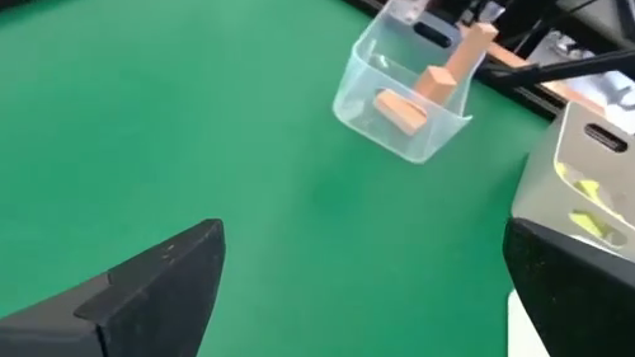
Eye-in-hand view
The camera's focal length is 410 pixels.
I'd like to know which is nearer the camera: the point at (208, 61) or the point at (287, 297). point at (287, 297)
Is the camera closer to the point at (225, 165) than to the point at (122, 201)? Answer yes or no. No.
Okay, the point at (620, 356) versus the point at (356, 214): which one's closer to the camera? point at (620, 356)
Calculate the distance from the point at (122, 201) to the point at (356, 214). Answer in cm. 19.5
